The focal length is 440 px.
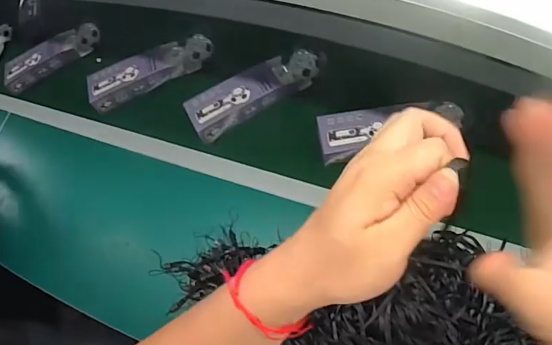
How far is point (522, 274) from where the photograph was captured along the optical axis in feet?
0.724

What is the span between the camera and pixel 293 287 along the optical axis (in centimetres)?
25.4

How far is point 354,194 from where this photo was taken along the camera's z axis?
0.242m

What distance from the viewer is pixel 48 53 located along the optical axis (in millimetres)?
1065

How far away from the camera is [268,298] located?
10.40 inches

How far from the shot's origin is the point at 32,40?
1116 mm

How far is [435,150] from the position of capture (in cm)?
24.0

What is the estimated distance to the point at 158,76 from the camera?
981mm
